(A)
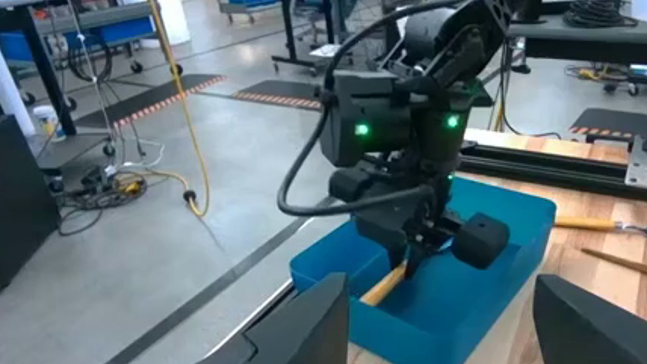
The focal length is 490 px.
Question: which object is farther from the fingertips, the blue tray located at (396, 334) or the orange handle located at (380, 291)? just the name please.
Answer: the orange handle

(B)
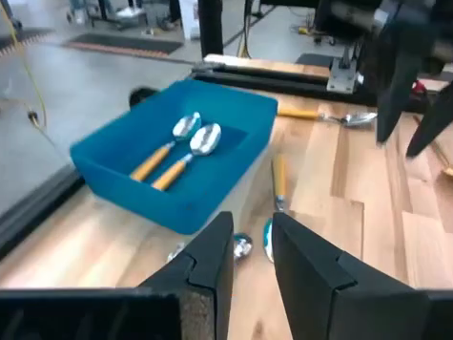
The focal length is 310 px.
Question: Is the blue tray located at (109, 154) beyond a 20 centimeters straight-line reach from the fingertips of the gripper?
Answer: yep

